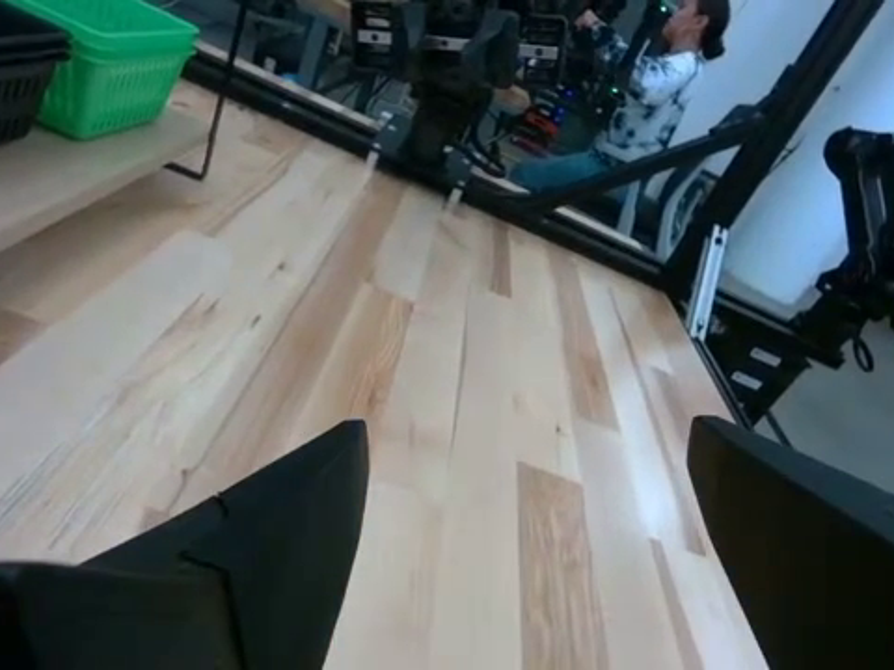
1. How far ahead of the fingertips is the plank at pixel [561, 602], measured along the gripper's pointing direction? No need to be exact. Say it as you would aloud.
One hundred forty-three millimetres
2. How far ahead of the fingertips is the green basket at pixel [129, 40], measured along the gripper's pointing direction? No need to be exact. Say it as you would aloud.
Two hundred ninety-six millimetres
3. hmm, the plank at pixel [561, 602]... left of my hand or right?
Right
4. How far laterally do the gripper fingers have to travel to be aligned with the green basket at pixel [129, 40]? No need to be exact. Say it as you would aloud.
Left: two hundred fifteen millimetres
